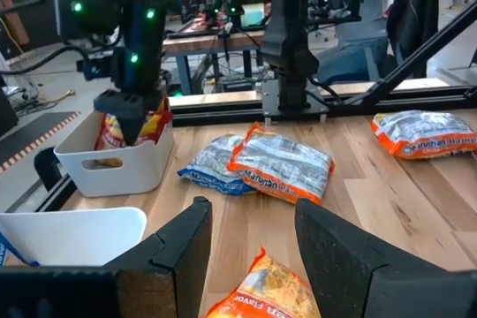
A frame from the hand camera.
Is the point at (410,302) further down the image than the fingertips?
yes

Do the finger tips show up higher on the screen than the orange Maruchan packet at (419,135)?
no

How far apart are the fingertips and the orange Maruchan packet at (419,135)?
roughly 40.1 centimeters

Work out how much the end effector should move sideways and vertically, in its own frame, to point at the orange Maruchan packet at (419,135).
25.9 centimeters to the right, then 4.9 centimeters down

